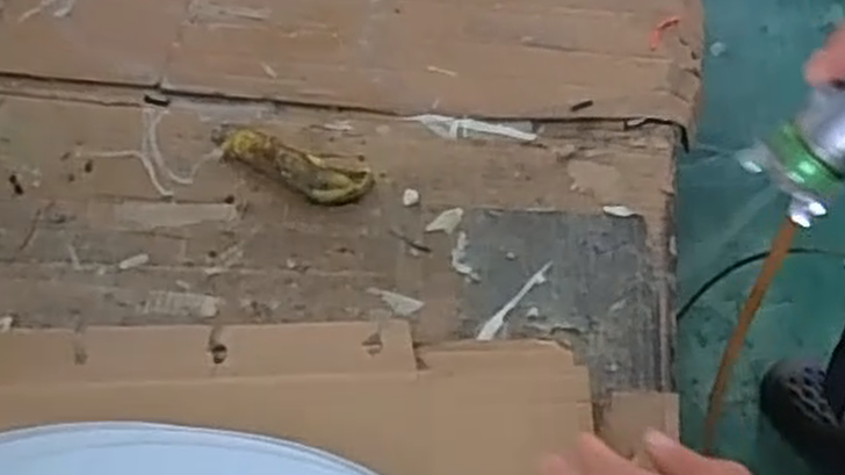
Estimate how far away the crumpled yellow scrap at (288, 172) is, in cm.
77.4
